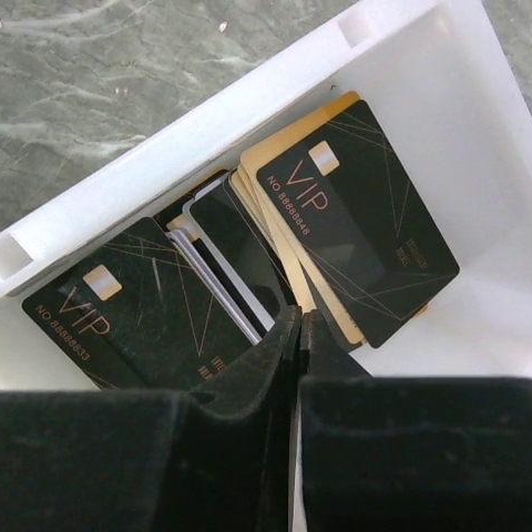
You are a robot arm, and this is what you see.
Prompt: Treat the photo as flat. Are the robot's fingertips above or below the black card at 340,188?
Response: Below.

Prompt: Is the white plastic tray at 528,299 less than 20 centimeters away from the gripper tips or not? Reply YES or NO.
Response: YES.

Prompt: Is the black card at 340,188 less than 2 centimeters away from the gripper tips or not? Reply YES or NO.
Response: NO.

